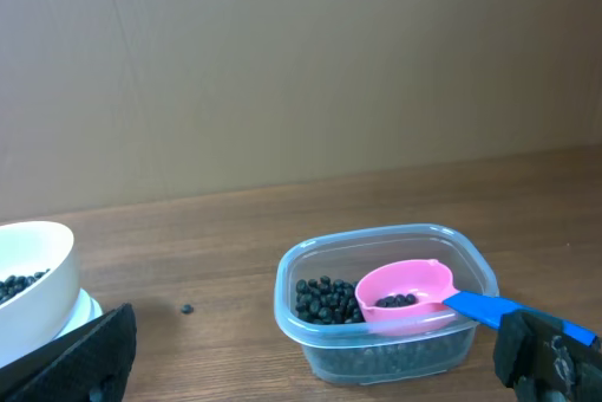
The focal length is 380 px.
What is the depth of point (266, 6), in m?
0.52
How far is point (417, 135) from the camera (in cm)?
61.7
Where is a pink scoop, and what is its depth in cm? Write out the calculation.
Position in the image: (421, 278)
Endpoints: (355, 297), (452, 281)
Size in pixels = √((452 - 355)² + (297 - 281)²) = 98 px
Physical size ≈ 7.7 cm
Depth = focal length × physical size / size in pixels = 380 × 7.7 / 98 = 29.9 cm
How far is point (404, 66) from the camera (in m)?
0.57
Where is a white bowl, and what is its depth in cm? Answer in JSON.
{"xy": [20, 248], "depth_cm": 37.0}
